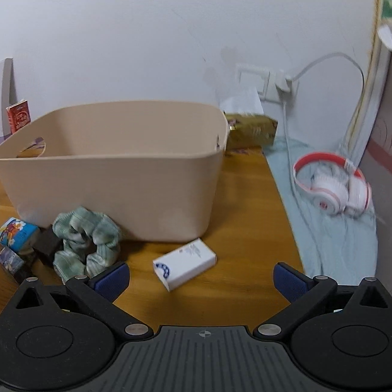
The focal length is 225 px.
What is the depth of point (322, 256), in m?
0.38
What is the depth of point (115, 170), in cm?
17.2
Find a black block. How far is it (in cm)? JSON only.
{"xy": [47, 244], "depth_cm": 19.5}
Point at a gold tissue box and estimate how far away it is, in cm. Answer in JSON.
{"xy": [252, 130], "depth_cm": 44.1}
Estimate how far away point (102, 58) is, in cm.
47.5
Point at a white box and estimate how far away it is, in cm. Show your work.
Location: (185, 264)
Opposite edges: (158, 277), (210, 248)
Apparent span = √((210 − 158)² + (277 − 248)²) = 60 px
Real span ≈ 6.1 cm
Distance = focal length × real span / apparent span = 225 × 6.1 / 60 = 22.9 cm
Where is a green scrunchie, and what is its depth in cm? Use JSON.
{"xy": [86, 241], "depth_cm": 20.5}
